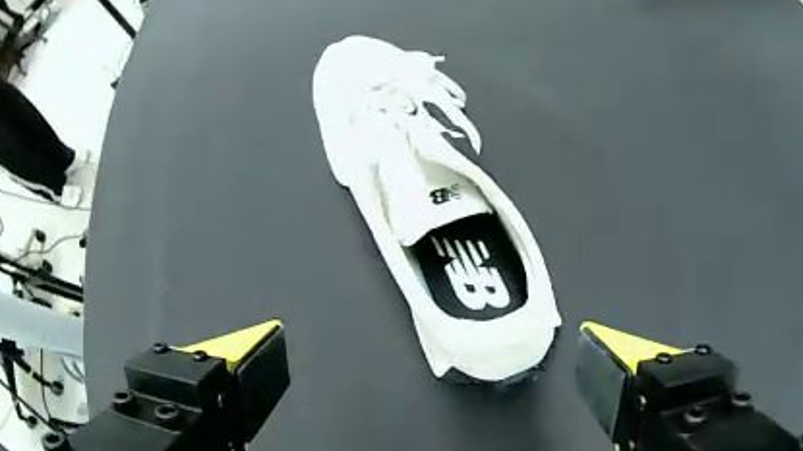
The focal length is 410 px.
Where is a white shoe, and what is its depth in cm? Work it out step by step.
Pixel: (436, 210)
Edges: (372, 235), (491, 178)
Apparent size = sqrt((491 - 372)^2 + (235 - 178)^2) = 132 px
True size: about 7.4 cm
Distance = focal length * true size / apparent size = 410 * 7.4 / 132 = 23.0 cm
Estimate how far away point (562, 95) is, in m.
0.34
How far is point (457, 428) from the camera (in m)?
0.24
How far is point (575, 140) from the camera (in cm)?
31.6
